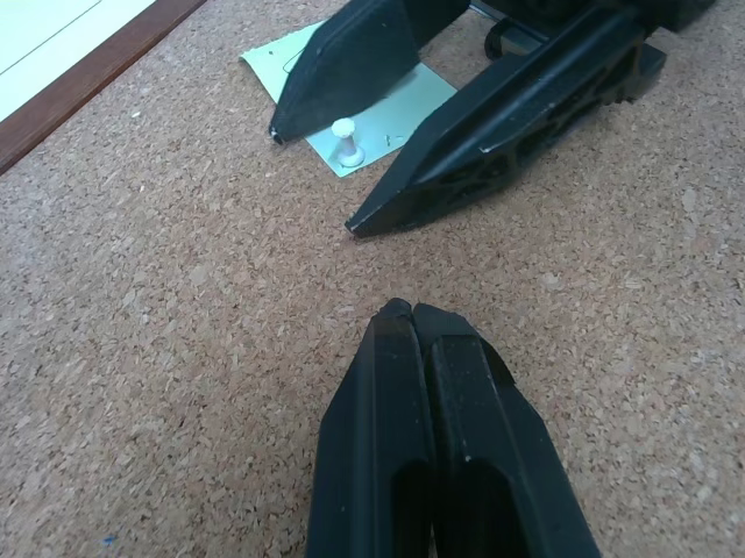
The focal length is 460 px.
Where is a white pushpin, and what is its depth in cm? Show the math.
Location: (350, 156)
Edges: (343, 118), (353, 166)
Size in the image = sqrt((353 - 343)**2 + (166 - 118)**2) = 49 px
Physical size ~ 1.4 cm
Distance from the camera = focal length * physical size / size in the image = 460 * 1.4 / 49 = 13.1 cm
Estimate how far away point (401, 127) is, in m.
0.14
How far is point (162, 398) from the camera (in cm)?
10.0
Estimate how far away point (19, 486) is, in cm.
9.2
